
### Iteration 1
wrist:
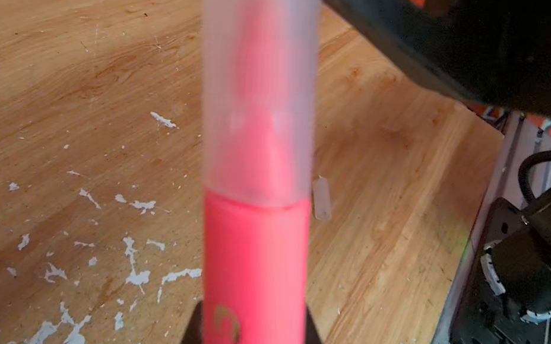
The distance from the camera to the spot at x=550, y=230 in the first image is 34 centimeters.

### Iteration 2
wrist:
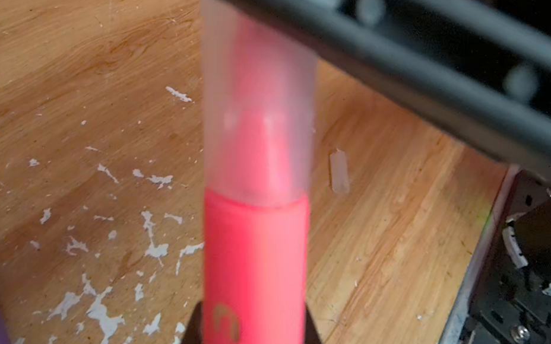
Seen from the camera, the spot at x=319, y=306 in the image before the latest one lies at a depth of 35 centimeters.
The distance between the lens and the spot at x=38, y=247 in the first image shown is 29 centimeters.
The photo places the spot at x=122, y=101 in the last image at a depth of 36 centimeters.
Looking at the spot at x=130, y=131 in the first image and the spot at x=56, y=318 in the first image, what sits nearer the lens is the spot at x=56, y=318 in the first image.
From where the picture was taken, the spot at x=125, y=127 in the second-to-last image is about 37 centimeters away.
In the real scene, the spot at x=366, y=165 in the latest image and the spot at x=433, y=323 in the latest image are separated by 13 centimeters, point to point.
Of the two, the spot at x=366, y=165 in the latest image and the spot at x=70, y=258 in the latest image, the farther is the spot at x=366, y=165 in the latest image.
